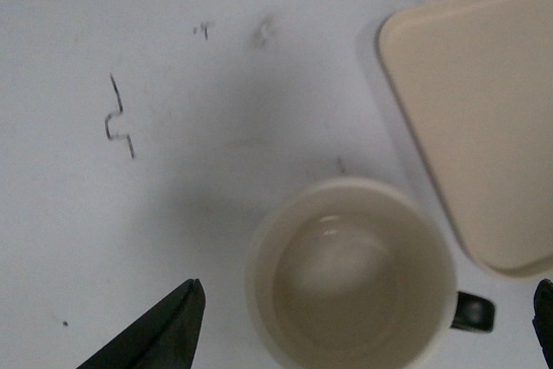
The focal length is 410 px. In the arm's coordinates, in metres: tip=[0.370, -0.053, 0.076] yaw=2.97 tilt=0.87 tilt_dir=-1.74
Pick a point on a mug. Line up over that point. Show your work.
Mug: pixel (354, 298)
Going straight down, the gripper lands at: (332, 317)
Gap right in the picture ≈ 0.014 m
Gap up in the picture ≈ 0.013 m
Picture right, in the arm's axes = (cos(yaw), sin(yaw)) = (cos(2.97), sin(2.97)) = (-0.985, 0.171)
Picture up, in the arm's axes = (-sin(yaw), cos(yaw)) = (-0.171, -0.985)
Move = gap right * picture right + gap up * picture up = 0.014 * (-0.985, 0.171) + 0.013 * (-0.171, -0.985) = (-0.016, -0.010) m
Target = tip + move = (0.370, -0.053) + (-0.016, -0.010) = (0.354, -0.063) m
Length of the move = sqrt((-0.016)^2 + (-0.010)^2) = 0.019 m
Lined up to begin with (within 0.02 m)? 0.019 < 0.02, so yes
